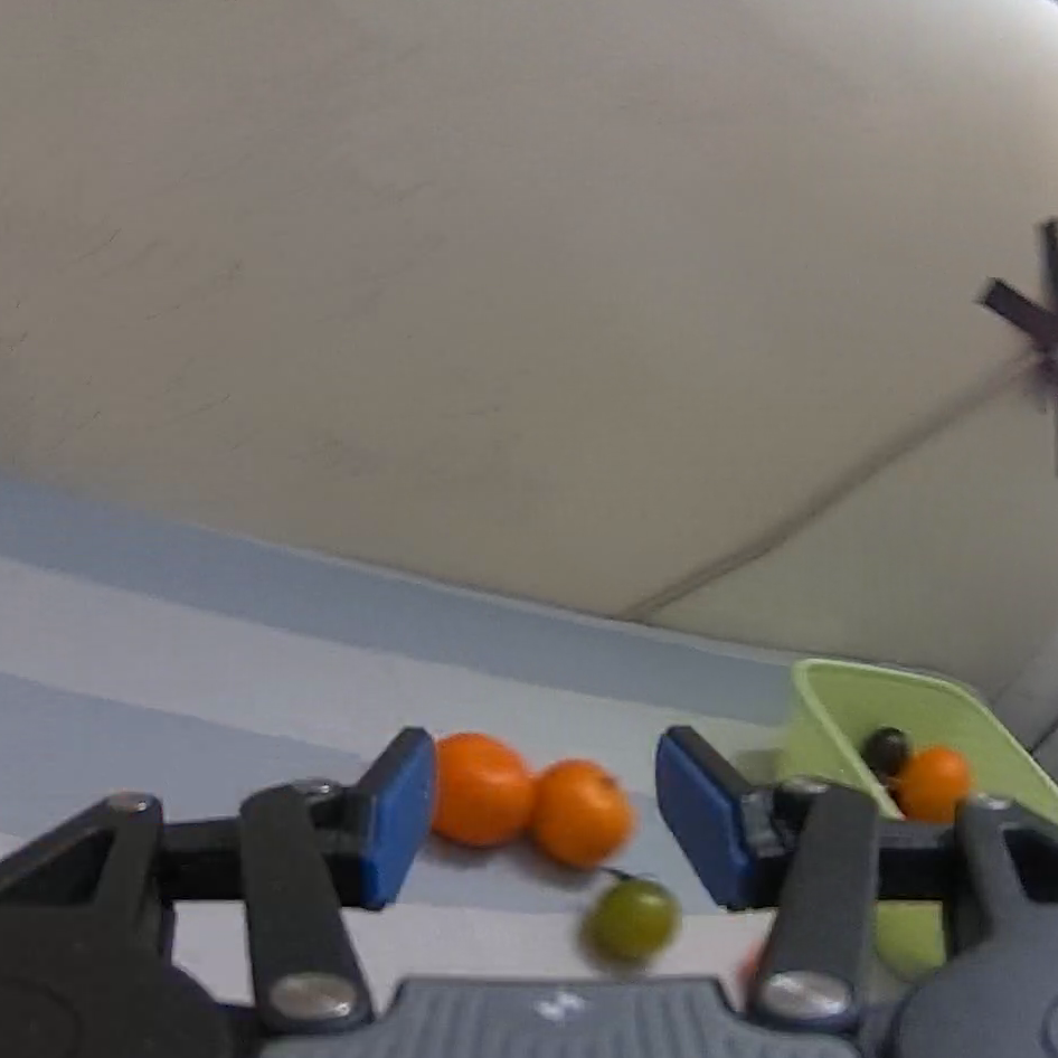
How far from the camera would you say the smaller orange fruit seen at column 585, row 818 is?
around 256 millimetres
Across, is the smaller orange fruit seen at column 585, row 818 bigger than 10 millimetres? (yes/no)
yes
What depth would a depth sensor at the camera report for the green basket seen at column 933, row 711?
around 427 millimetres
